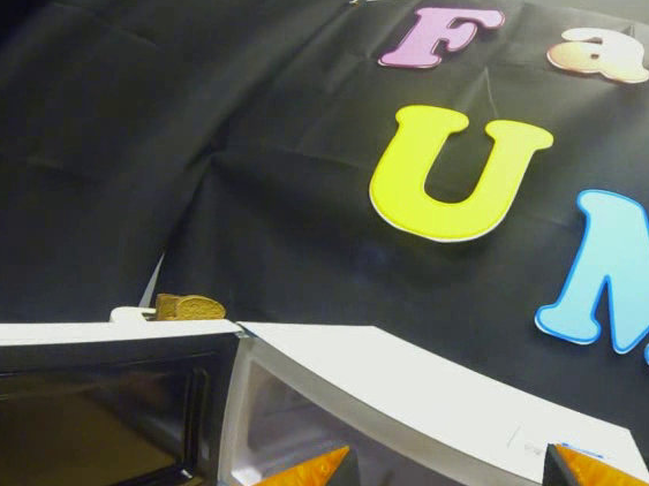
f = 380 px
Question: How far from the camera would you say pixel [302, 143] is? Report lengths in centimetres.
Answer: 87.0 centimetres.

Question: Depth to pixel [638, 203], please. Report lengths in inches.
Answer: 17.6 inches.

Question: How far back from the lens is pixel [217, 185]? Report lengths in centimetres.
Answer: 92.2 centimetres.

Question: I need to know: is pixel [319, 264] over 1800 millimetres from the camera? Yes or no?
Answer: No.

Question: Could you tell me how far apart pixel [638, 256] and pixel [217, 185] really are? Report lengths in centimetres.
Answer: 93.1 centimetres.

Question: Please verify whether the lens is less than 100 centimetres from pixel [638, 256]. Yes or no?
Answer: Yes.

